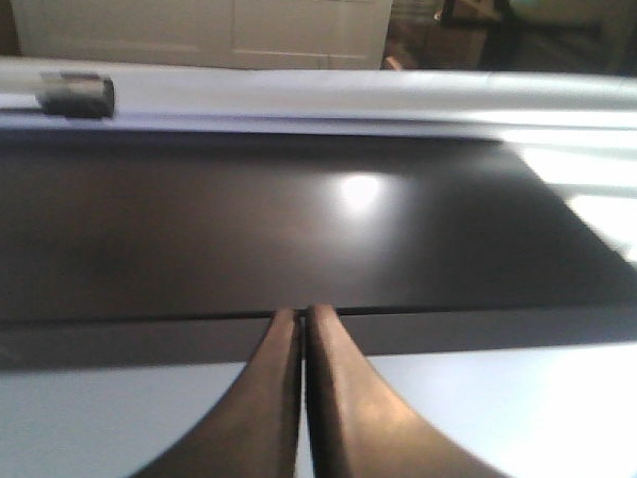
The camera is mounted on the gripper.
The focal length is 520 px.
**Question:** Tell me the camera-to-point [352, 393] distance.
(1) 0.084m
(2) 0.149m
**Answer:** 1

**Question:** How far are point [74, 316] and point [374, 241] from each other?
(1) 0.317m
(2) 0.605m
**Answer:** 1

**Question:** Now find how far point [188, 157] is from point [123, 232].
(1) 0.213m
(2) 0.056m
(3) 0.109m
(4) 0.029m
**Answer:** 1

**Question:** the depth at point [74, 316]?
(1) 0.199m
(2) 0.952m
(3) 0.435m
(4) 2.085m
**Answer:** 3

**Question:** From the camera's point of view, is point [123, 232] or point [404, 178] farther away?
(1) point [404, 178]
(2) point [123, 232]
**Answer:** 1

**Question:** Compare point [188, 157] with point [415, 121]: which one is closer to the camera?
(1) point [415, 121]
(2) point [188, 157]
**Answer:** 2

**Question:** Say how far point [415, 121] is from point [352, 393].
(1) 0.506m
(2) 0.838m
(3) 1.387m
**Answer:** 2

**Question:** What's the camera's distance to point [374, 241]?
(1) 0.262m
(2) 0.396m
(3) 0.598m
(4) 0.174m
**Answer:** 3

